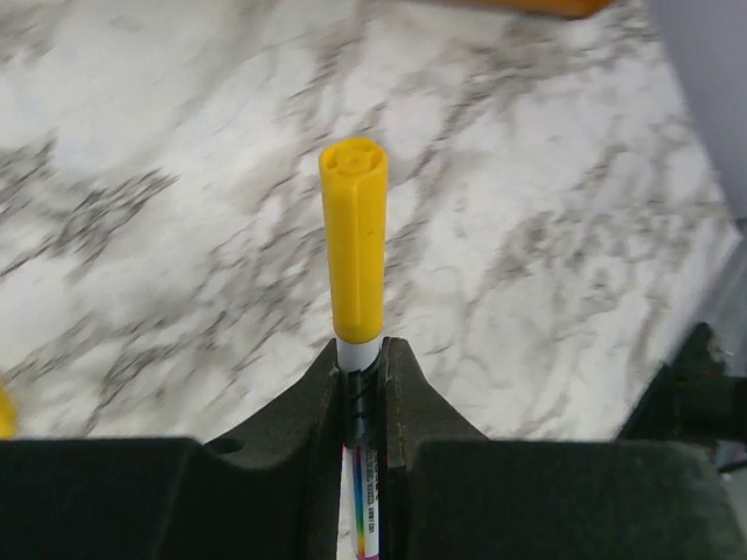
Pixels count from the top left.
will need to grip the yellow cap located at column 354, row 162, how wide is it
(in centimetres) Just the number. 1.1
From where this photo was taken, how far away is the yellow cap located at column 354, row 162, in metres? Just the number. 0.087
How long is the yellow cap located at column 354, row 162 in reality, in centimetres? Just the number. 4.2
